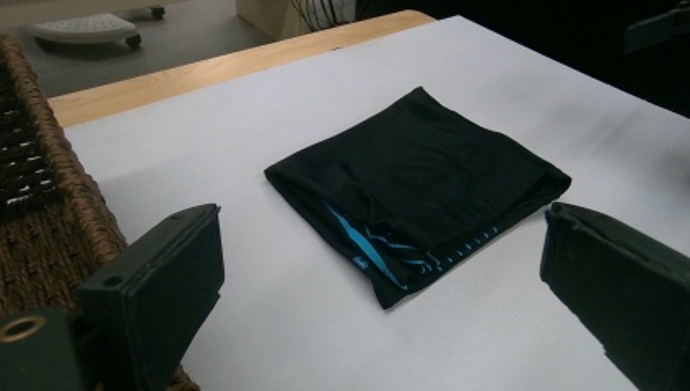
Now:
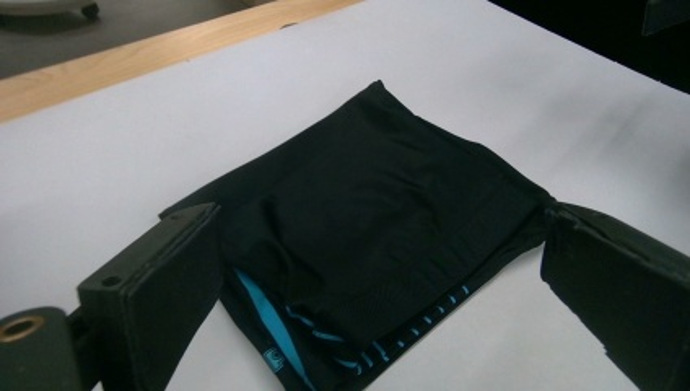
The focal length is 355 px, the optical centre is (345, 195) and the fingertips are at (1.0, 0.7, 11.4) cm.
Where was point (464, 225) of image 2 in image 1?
[492, 184]
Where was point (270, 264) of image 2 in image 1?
[355, 199]
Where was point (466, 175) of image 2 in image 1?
[491, 151]
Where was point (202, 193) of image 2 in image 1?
[293, 158]
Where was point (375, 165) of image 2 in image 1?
[422, 143]
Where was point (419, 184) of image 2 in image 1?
[457, 156]
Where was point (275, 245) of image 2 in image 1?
[359, 187]
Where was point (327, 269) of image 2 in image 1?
[395, 207]
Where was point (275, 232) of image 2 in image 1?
[356, 181]
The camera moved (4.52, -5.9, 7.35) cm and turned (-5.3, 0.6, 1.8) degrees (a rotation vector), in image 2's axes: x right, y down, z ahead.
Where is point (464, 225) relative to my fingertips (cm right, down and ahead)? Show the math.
Same point in image 1: (492, 184)
Lens distortion: small
Without the rotation = (492, 184) rotated by (5.3, -0.6, -1.8) degrees = (488, 146)
Parallax in y = 146 - 225 = -79 px
Pixels from centre = 146 - 195 = -49 px
Depth = (focal length * move down - pixels from centre * move ahead) / parallax = (355 * (-5.9) - (-49) * 7.35) / (-79) = (-2094.5 - (-360.15)) / (-79) = -1734.35 / (-79) = 22.0 cm
Right of the camera = (x - centre x) * depth / focal length = (464 - 345) * 22.0 / 355 = 7.4 cm
Down from the camera = (y - centre y) * depth / focal length = (225 - 195) * 22.0 / 355 = 1.9 cm
Offset = (right, down, depth) - fingertips = (7.4, 1.9, 22.0) - (1.0, 0.7, 11.4) = (6.4, 1.2, 10.6) cm
Between the fingers? no
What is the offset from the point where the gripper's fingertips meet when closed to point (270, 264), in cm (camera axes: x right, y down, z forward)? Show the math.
Same point in image 1: (355, 199)
Lens distortion: small
Without the rotation = (355, 199) rotated by (5.3, -0.6, -1.8) degrees = (351, 166)
Parallax in y = 166 - 264 = -98 px
Pixels from centre = 166 - 195 = -29 px
Depth = (focal length * move down - pixels from centre * move ahead) / parallax = (355 * (-5.9) - (-29) * 7.35) / (-98) = (-2094.5 - (-213.15)) / (-98) = -1881.35 / (-98) = 19.2 cm
Right of the camera = (x - centre x) * depth / focal length = (270 - 345) * 19.2 / 355 = -4.1 cm
Down from the camera = (y - centre y) * depth / focal length = (264 - 195) * 19.2 / 355 = 3.7 cm
Offset = (right, down, depth) - fingertips = (-4.1, 3.7, 19.2) - (1.0, 0.7, 11.4) = (-5.1, 3.0, 7.8) cm
Between the fingers? no
